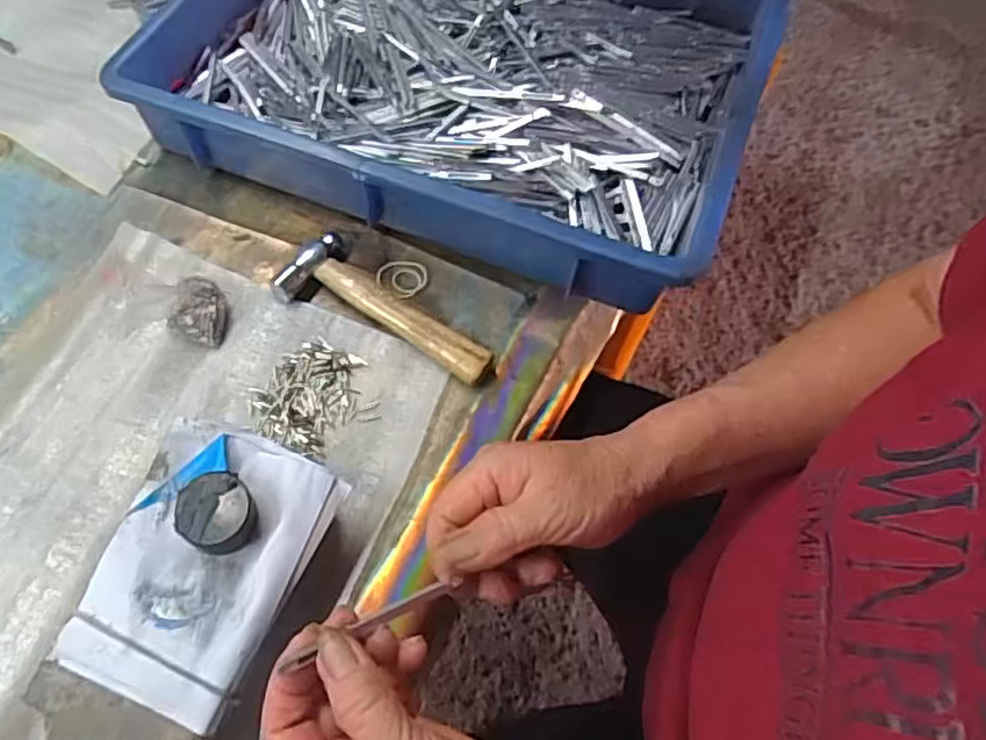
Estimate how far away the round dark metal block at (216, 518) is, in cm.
36.5
